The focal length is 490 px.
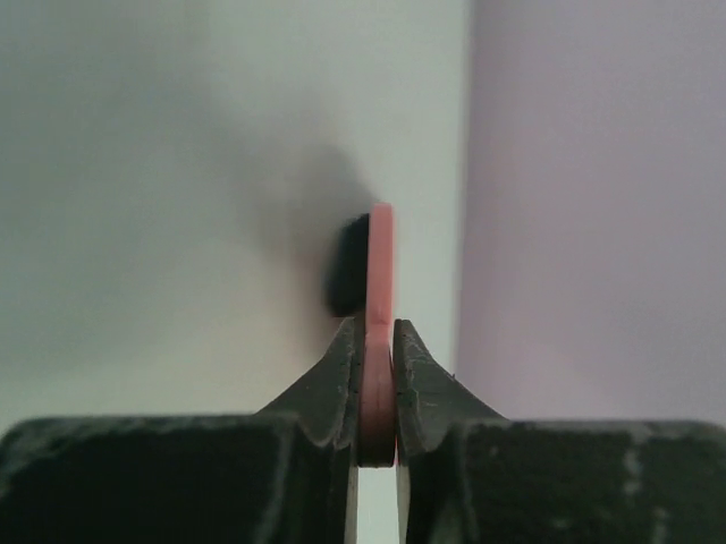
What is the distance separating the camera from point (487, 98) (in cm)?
36.7

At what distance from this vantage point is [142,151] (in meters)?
0.146

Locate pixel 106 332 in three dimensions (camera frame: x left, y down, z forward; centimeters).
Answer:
(7.3, 1.7, 14.2)

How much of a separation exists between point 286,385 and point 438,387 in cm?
12.5

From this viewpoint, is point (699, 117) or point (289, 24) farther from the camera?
point (699, 117)

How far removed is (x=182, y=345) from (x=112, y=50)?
90 millimetres

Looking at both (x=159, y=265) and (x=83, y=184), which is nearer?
(x=83, y=184)

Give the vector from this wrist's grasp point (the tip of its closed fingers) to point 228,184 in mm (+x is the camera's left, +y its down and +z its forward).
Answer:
(53, -49, 24)

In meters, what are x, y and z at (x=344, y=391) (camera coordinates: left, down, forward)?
(0.003, 0.023, 0.092)

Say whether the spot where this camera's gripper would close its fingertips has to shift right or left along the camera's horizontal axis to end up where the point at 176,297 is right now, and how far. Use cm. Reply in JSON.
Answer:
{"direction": "left", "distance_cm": 6.6}

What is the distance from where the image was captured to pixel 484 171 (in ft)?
1.239

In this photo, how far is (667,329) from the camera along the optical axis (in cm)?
33.5

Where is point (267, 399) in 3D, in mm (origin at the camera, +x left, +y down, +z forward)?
(38, 51, 198)

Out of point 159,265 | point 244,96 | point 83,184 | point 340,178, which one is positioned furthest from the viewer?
point 340,178

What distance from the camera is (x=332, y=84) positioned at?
0.216m

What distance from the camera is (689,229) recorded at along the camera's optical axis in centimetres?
32.6

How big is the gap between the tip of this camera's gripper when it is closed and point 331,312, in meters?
0.081

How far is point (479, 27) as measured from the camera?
1.128ft

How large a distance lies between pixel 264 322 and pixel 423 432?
132 millimetres

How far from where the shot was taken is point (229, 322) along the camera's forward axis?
0.179 meters

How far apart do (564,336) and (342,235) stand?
0.231m

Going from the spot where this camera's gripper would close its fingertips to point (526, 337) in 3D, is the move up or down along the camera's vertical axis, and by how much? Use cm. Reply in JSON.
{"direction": "down", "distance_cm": 3.5}

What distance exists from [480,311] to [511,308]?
0.026 meters

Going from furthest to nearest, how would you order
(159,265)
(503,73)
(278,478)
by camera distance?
(503,73) > (159,265) > (278,478)

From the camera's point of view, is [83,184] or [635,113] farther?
[635,113]

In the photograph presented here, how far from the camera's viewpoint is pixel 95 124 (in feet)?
0.442

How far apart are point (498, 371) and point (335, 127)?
0.265 meters
